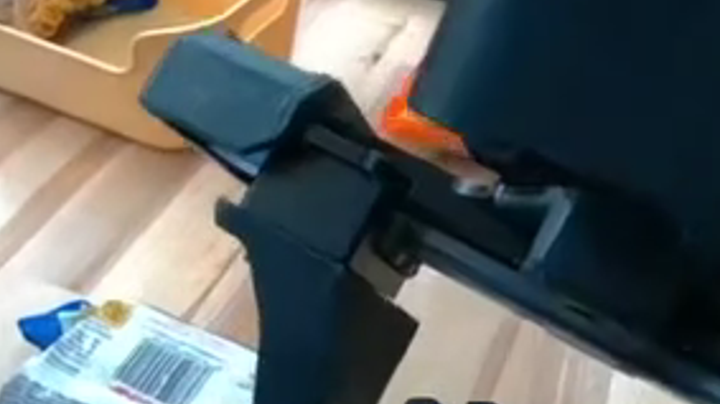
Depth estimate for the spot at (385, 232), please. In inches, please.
I'd say 6.0 in.
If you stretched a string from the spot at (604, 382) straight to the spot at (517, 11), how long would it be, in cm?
26.4 cm
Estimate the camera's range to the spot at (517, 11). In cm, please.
Approximately 11.1 cm.
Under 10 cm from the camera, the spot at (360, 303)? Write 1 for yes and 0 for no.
0
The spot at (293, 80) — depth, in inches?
Close to 5.9 in.
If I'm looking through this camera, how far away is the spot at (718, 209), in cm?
10.7 cm, roughly.
